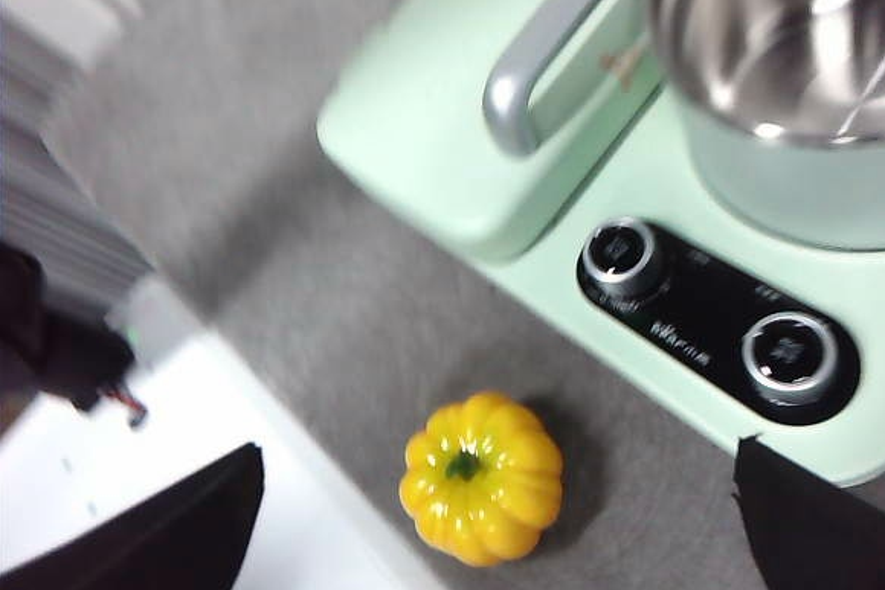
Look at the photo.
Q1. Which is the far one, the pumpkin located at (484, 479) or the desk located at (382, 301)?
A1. desk

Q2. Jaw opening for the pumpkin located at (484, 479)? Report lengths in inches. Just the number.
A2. 3.1

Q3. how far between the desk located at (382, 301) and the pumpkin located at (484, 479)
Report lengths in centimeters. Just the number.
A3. 17.2

